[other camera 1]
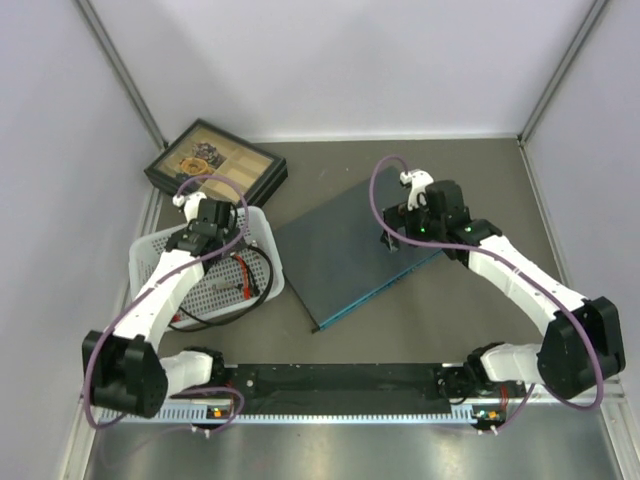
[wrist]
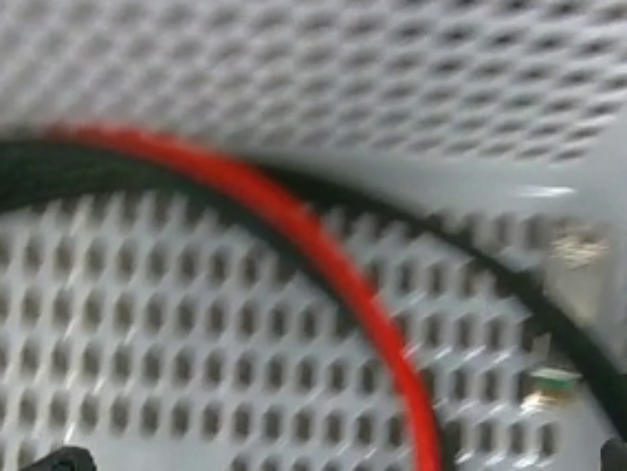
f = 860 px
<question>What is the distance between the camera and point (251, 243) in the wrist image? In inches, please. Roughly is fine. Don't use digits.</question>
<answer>eleven inches</answer>
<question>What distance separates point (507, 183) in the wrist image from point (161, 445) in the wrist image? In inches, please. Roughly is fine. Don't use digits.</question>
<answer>five inches</answer>
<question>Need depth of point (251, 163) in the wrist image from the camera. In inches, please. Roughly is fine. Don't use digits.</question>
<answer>ten inches</answer>
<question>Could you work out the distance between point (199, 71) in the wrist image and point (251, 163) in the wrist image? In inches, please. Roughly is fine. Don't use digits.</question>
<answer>two inches</answer>
